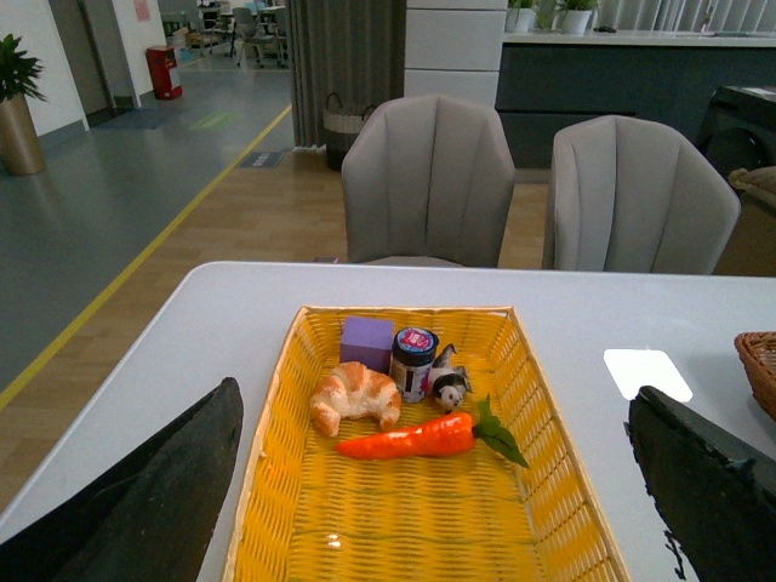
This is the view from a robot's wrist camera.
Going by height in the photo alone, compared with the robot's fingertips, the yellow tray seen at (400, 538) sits lower.
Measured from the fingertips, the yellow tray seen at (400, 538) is 365 mm away.
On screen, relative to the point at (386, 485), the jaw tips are higher.
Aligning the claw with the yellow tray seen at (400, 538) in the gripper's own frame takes 3 mm right and 319 mm down.
